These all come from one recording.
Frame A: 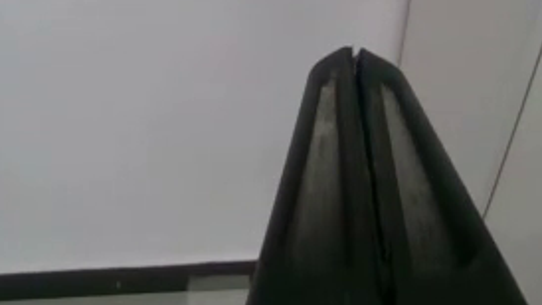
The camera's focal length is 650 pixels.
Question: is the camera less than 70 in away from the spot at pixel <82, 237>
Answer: Yes

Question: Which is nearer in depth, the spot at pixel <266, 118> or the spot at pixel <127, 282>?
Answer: spot at pixel <266, 118>

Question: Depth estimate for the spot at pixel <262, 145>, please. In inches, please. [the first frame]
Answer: 38.4

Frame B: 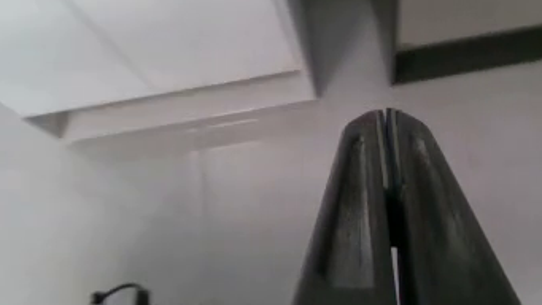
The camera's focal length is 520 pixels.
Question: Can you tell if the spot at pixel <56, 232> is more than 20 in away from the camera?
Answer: Yes

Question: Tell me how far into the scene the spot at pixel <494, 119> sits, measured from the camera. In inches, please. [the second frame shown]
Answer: 42.7

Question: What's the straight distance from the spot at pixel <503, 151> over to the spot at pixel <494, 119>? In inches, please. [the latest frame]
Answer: 2.9

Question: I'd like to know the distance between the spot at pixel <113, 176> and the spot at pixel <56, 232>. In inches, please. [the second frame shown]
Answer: 6.6

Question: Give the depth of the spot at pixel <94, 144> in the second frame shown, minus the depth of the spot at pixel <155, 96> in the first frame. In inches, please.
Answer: 13.2

